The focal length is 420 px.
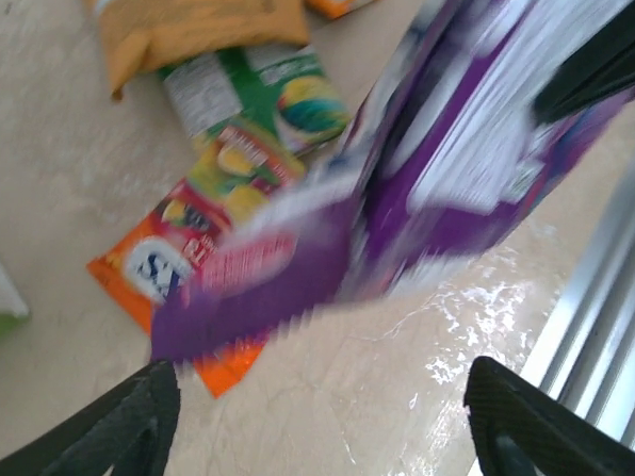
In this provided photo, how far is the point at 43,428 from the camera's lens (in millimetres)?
287

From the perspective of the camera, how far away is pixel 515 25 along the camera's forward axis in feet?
0.261

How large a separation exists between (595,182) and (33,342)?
47.4cm

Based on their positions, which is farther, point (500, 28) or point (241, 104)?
point (241, 104)

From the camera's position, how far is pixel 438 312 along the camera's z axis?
32.6cm

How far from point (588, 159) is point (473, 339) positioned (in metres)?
0.198

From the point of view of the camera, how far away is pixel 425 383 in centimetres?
31.2

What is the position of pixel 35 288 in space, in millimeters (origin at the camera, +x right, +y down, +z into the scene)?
(-212, 38, 309)

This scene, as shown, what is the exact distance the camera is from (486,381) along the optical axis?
0.087 m

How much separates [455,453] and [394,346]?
3.41 inches

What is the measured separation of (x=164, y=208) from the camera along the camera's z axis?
300 mm

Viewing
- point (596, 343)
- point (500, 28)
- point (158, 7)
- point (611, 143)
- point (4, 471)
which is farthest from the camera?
point (611, 143)

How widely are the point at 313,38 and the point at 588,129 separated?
302 mm

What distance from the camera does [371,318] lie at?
32.1 centimetres

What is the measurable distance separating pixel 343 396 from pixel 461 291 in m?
0.124

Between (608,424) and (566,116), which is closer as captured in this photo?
(566,116)

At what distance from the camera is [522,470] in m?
0.079

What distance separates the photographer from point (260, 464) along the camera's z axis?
0.291m

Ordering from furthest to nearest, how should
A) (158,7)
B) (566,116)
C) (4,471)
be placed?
(158,7)
(566,116)
(4,471)

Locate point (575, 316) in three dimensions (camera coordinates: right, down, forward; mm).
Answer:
(209, 64, 334)

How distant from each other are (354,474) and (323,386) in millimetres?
64

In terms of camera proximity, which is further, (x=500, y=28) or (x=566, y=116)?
(x=566, y=116)

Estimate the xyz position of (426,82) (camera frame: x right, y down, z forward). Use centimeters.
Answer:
(2.2, -3.1, 8.1)
